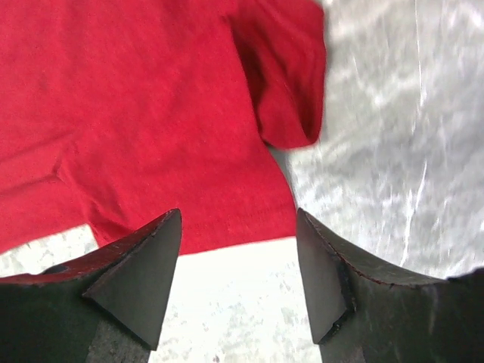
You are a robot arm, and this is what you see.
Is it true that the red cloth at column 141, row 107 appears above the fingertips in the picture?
Yes.
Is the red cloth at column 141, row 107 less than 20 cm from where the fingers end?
Yes.
